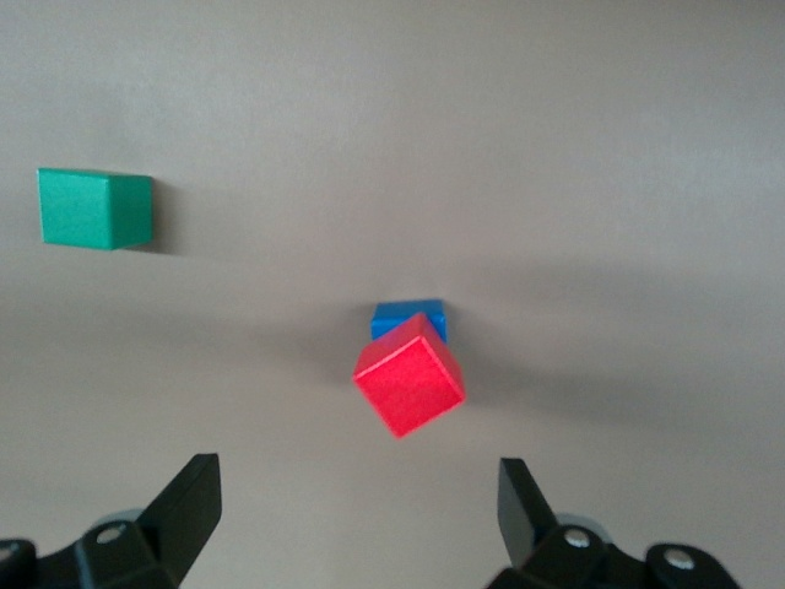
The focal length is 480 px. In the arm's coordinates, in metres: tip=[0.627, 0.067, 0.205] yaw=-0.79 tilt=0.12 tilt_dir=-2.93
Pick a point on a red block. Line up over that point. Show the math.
Red block: pixel (407, 373)
Going straight down, the gripper lands at: (386, 362)
Offset right in the image ≈ 0.011 m
Offset up in the image ≈ -0.007 m
Image right, in the arm's axes = (cos(yaw), sin(yaw)) = (cos(-0.79), sin(-0.79)) = (0.704, -0.710)
Image up, in the arm's axes = (-sin(yaw), cos(yaw)) = (0.710, 0.704)
Move = offset right × image right + offset up × image up = 0.011 × (0.704, -0.710) + (-0.007) × (0.710, 0.704) = (0.003, -0.013) m
Target = tip + move = (0.627, 0.067) + (0.003, -0.013) = (0.630, 0.054) m
Distance to move = √(0.003² + (-0.013)²) = 0.013 m
Lined up already (within 0.02 m)? 0.013 < 0.02, so yes
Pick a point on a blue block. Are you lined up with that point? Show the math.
Blue block: pixel (390, 313)
Going straight down, the gripper lands at: (386, 362)
Offset right in the image ≈ -0.002 m
Offset up in the image ≈ 0.011 m
Image right, in the arm's axes = (cos(yaw), sin(yaw)) = (cos(-0.79), sin(-0.79)) = (0.704, -0.710)
Image up, in the arm's axes = (-sin(yaw), cos(yaw)) = (0.710, 0.704)
Move = offset right × image right + offset up × image up = -0.002 × (0.704, -0.710) + 0.011 × (0.710, 0.704) = (0.006, 0.009) m
Target = tip + move = (0.627, 0.067) + (0.006, 0.009) = (0.633, 0.076) m
Distance to move = √(0.006² + 0.009²) = 0.011 m
Lined up (within 0.02 m)? 0.011 < 0.02, so yes
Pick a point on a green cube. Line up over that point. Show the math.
Green cube: pixel (91, 209)
Going straight down, the gripper lands at: (386, 362)
Offset right in the image ≈ -0.196 m
Offset up in the image ≈ 0.085 m
Image right, in the arm's axes = (cos(yaw), sin(yaw)) = (cos(-0.79), sin(-0.79)) = (0.704, -0.710)
Image up, in the arm's axes = (-sin(yaw), cos(yaw)) = (0.710, 0.704)
Move = offset right × image right + offset up × image up = -0.196 × (0.704, -0.710) + 0.085 × (0.710, 0.704) = (-0.078, 0.199) m
Target = tip + move = (0.627, 0.067) + (-0.078, 0.199) = (0.549, 0.266) m
Distance to move = √((-0.078)² + 0.199²) = 0.214 m
Lined up already (within 0.02 m)? 0.214 ≥ 0.02, so no
